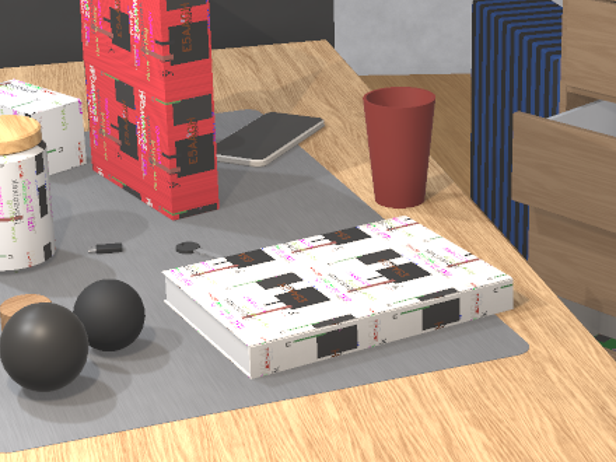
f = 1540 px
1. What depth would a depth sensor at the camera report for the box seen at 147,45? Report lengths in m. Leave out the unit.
1.42
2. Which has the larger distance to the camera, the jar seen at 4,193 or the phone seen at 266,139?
phone
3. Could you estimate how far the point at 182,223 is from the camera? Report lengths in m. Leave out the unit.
1.46
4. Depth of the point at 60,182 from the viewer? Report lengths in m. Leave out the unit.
1.57
